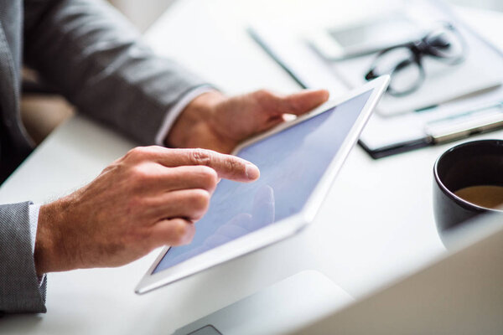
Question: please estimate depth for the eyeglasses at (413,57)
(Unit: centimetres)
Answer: 100.0

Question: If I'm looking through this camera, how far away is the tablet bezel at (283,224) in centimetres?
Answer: 64.5

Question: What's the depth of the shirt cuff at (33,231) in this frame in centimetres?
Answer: 74.5

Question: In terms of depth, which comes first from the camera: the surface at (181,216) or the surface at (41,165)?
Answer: surface at (181,216)

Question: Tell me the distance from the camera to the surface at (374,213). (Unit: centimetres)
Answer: 82.1

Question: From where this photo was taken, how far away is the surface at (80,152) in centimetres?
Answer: 92.9

